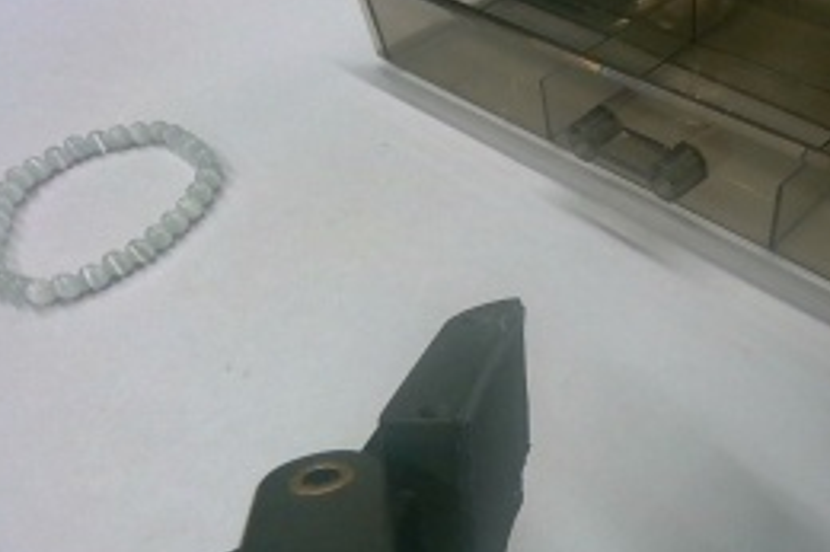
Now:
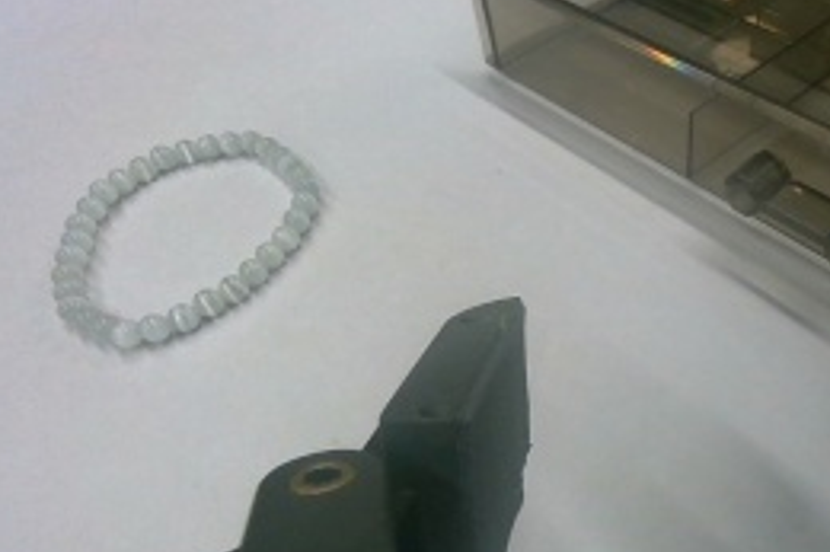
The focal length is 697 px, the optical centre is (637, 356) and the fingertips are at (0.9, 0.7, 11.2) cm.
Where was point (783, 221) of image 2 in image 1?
[615, 163]
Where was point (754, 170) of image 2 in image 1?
[589, 120]
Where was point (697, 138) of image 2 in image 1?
[551, 103]
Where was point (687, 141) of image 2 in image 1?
[543, 106]
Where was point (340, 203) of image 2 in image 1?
[241, 178]
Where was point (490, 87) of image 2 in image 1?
[381, 77]
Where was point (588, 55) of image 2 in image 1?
[471, 45]
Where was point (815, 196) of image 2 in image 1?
[640, 138]
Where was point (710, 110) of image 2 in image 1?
[558, 78]
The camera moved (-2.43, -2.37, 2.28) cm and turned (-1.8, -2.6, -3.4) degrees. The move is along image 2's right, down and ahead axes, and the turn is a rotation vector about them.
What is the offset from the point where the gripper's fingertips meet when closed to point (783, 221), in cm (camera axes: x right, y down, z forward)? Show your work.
Same point in image 1: (615, 163)
Lens distortion: small
With the camera's turn undone = (615, 163) rotated by (1.8, 2.6, 3.4) degrees = (659, 139)
Disparity in x = 659 - 783 = -124 px
Pixels from centre = 659 - 637 = 22 px
Depth = (focal length * move right - pixels from centre * move ahead) / disparity = (697 * (-2.43) - 22 * 2.28) / (-124) = (-1693.71 - 50.16) / (-124) = -1743.87 / (-124) = 14.1 cm
Right of the camera = (x - centre x) * depth / focal length = (783 - 637) * 14.1 / 697 = 3.0 cm
Down from the camera = (y - centre y) * depth / focal length = (221 - 356) * 14.1 / 697 = -2.7 cm
From the fingertips = (right, down, depth) - fingertips = (3.0, -2.7, 14.1) - (0.9, 0.7, 11.2) = (2.1, -3.4, 2.9) cm
If I closed now, would that point be between the fingertips? no
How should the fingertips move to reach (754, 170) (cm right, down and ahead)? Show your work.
Same point in image 1: (589, 120)
Lens distortion: small
With the camera's turn undone = (589, 120) rotated by (1.8, 2.6, 3.4) degrees = (635, 94)
Disparity in x = 635 - 754 = -119 px
Pixels from centre = 635 - 637 = -2 px
Depth = (focal length * move right - pixels from centre * move ahead) / disparity = (697 * (-2.43) - (-2) * 2.28) / (-119) = (-1693.71 - (-4.56)) / (-119) = -1689.15 / (-119) = 14.2 cm
Right of the camera = (x - centre x) * depth / focal length = (754 - 637) * 14.2 / 697 = 2.4 cm
Down from the camera = (y - centre y) * depth / focal length = (170 - 356) * 14.2 / 697 = -3.8 cm
From the fingertips = (right, down, depth) - fingertips = (2.4, -3.8, 14.2) - (0.9, 0.7, 11.2) = (1.5, -4.5, 3.0) cm
If I closed now, would that point be between the fingertips? no
